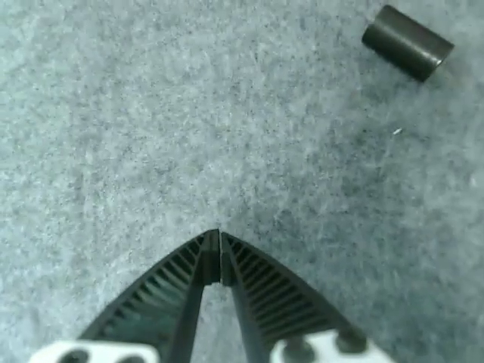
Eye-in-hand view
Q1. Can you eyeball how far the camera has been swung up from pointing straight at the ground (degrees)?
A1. approximately 14 degrees

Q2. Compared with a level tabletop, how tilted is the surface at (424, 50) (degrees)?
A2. approximately 13 degrees

